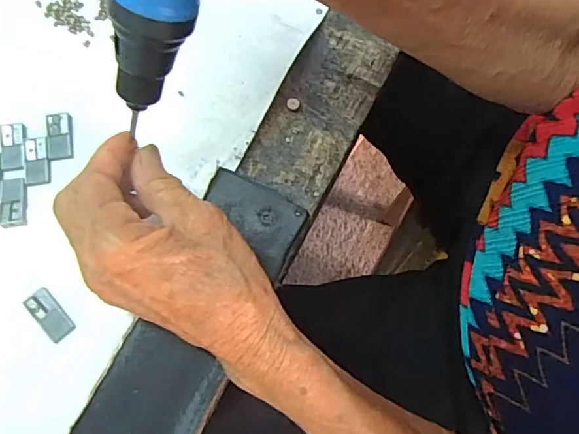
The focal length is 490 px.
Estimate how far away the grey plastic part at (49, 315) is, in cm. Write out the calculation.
Edges: (32, 293), (67, 336)
Physical size ≈ 2.8 cm
Size in pixels = √((67 - 32)² + (336 - 293)²) = 55 px
Distance = focal length · physical size / size in pixels = 490 · 2.8 / 55 = 24.9 cm
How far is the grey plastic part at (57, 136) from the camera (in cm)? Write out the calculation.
Edges: (57, 113), (59, 159)
Physical size ≈ 2.7 cm
Size in pixels = √((59 - 57)² + (159 - 113)²) = 46 px
Distance = focal length · physical size / size in pixels = 490 · 2.7 / 46 = 28.8 cm
